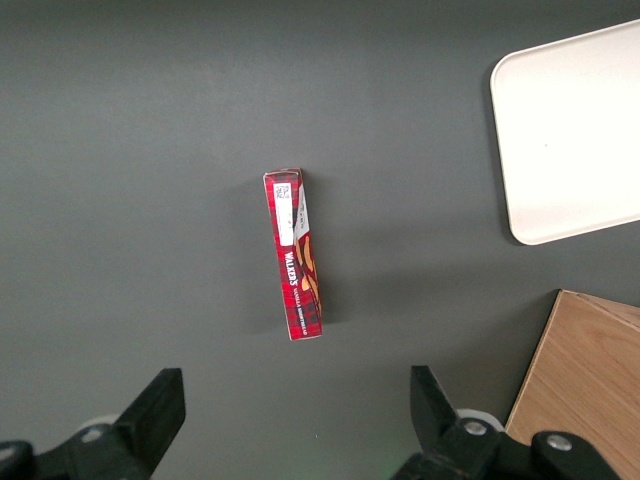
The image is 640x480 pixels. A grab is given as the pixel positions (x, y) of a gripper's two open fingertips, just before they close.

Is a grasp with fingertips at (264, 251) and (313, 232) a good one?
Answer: Yes

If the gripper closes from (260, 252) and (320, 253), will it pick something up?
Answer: Yes

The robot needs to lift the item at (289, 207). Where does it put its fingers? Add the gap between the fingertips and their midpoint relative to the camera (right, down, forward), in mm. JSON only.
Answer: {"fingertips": [[262, 257], [322, 263]], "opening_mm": 76, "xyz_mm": [-38, 19, 494]}

